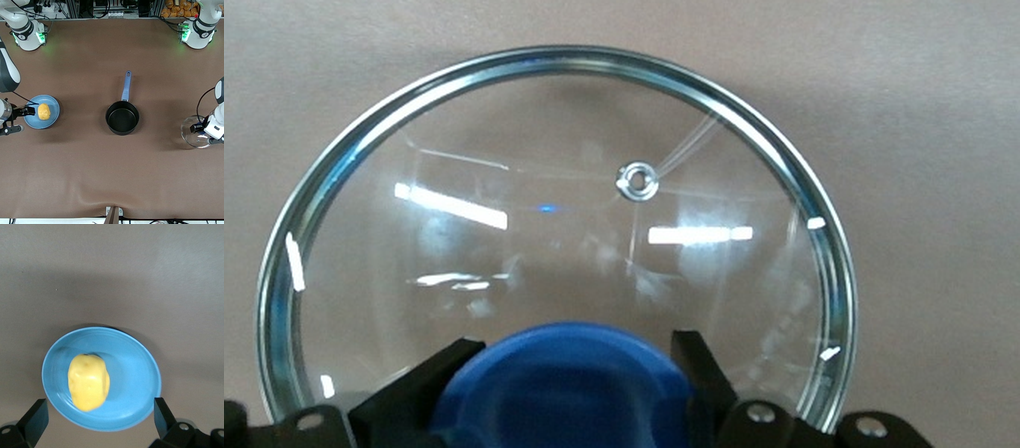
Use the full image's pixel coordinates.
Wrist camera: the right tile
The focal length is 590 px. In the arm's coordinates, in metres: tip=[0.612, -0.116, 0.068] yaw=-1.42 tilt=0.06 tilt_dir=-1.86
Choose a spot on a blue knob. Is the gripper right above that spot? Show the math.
Blue knob: at (565, 410)
Where the gripper would land: (577, 376)
Gap right in the picture ≈ -0.002 m
Gap up in the picture ≈ 0.011 m (measured parallel to the ground, though from here the point appears below the landing spot)
Picture right, in the arm's axes = (cos(yaw), sin(yaw)) = (cos(-1.42), sin(-1.42)) = (0.150, -0.989)
Picture up, in the arm's axes = (-sin(yaw), cos(yaw)) = (0.989, 0.150)
Move = gap right · picture right + gap up · picture up = -0.002 · (0.150, -0.989) + 0.011 · (0.989, 0.150) = (0.011, 0.004) m
Goal = tip + move = (0.612, -0.116) + (0.011, 0.004) = (0.623, -0.112) m
Length of the move = √(0.011² + 0.004²) = 0.012 m
Lined up (within 0.02 m)? 0.012 < 0.02, so yes
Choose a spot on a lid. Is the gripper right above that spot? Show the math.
Lid: at (580, 224)
Where the gripper would land: (577, 376)
Gap right in the picture ≈ 0.001 m
Gap up in the picture ≈ 0.029 m
Picture right, in the arm's axes = (cos(yaw), sin(yaw)) = (cos(-1.42), sin(-1.42)) = (0.150, -0.989)
Picture up, in the arm's axes = (-sin(yaw), cos(yaw)) = (0.989, 0.150)
Move = gap right · picture right + gap up · picture up = 0.001 · (0.150, -0.989) + 0.029 · (0.989, 0.150) = (0.029, 0.003) m
Goal = tip + move = (0.612, -0.116) + (0.029, 0.003) = (0.641, -0.113) m
Length of the move = √(0.029² + 0.003²) = 0.029 m
Lined up (within 0.02 m)? 0.029 ≥ 0.02, so no
